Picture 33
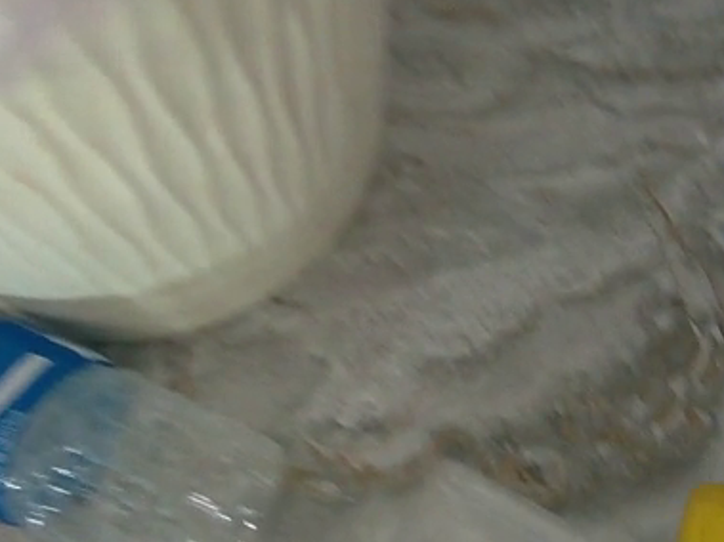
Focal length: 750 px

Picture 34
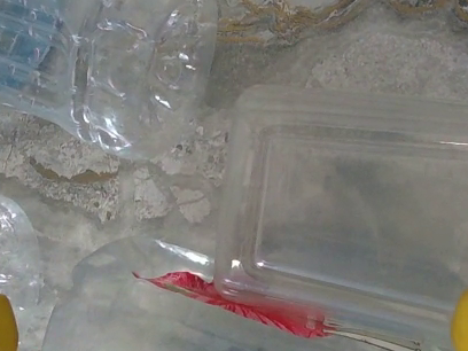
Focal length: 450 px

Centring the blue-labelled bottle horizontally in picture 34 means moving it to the right.
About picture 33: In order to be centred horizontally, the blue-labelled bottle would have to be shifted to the right.
